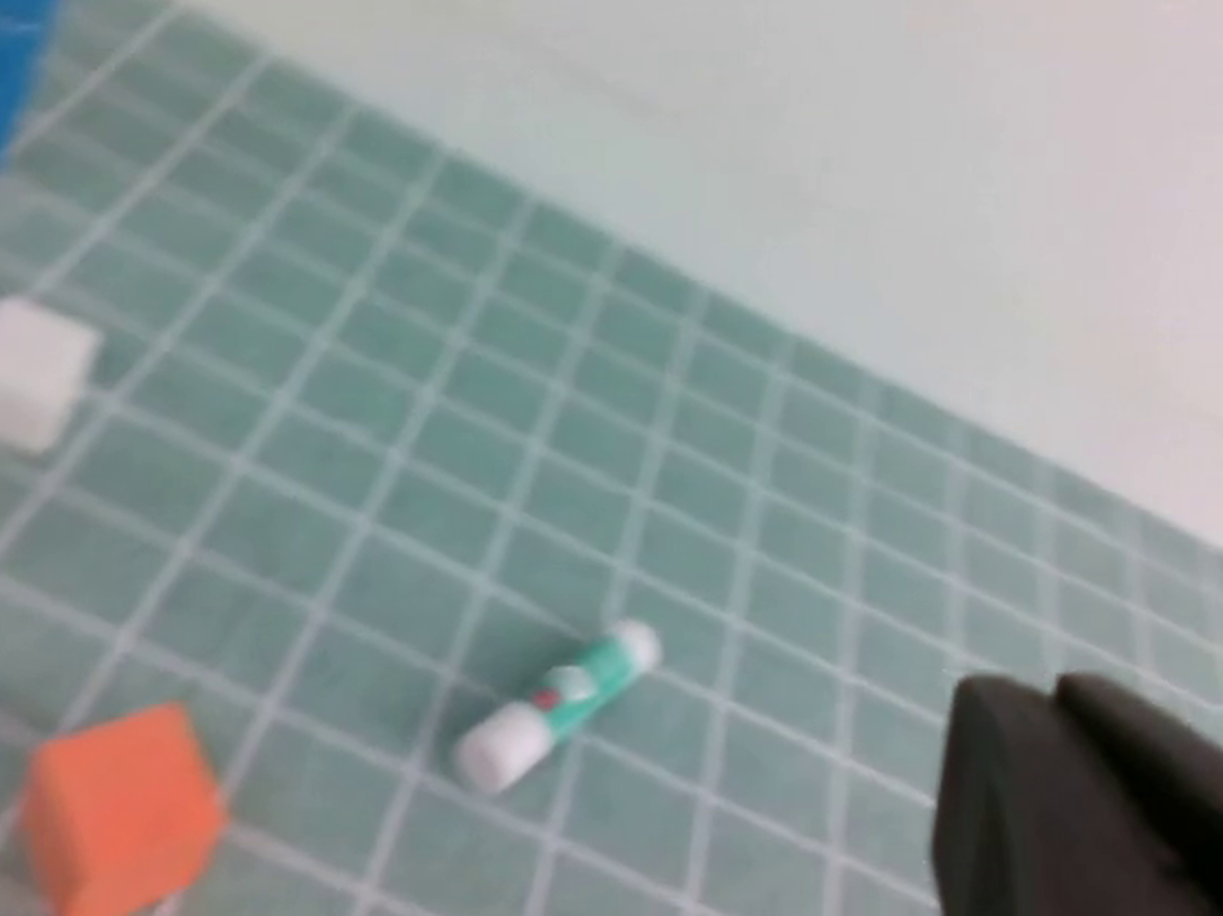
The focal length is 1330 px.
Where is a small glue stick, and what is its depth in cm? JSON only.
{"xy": [500, 751], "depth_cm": 42.6}
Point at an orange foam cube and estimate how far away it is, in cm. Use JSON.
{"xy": [122, 811], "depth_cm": 34.4}
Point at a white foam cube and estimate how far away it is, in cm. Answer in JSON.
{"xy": [18, 376], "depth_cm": 43.4}
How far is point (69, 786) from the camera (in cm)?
34.2
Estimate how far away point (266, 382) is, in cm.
52.6
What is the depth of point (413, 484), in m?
0.522
